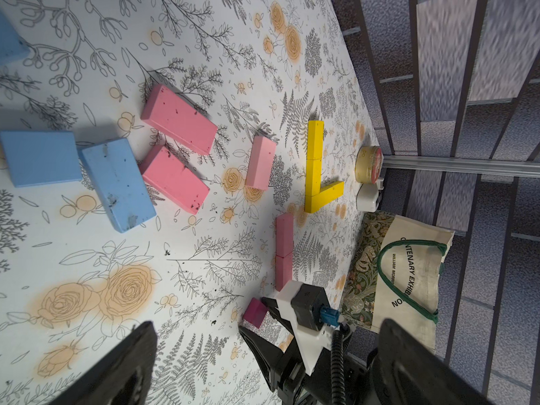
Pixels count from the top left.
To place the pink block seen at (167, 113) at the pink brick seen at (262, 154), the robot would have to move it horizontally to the right in the image.
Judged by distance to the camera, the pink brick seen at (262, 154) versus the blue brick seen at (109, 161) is farther.
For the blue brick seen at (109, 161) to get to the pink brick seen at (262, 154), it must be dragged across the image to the right.
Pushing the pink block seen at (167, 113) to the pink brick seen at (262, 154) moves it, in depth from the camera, farther
